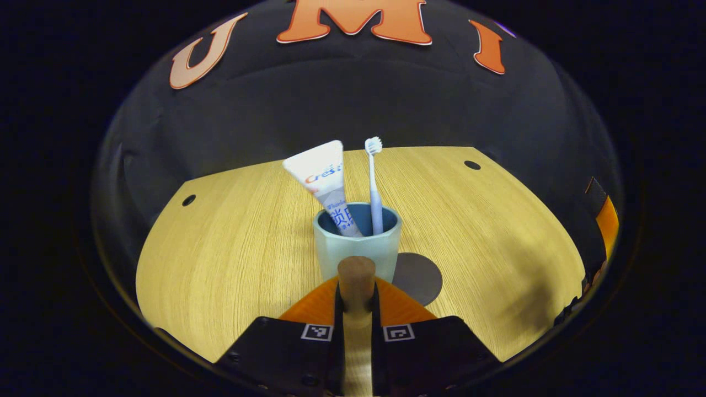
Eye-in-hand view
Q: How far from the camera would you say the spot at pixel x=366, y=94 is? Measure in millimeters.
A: 392 millimeters
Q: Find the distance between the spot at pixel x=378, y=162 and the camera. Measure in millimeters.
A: 433 millimeters
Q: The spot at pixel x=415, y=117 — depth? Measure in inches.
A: 18.2 inches
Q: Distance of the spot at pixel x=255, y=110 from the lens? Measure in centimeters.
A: 36.9 centimeters
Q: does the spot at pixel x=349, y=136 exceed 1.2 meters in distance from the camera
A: No
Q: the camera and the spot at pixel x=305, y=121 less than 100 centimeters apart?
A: Yes
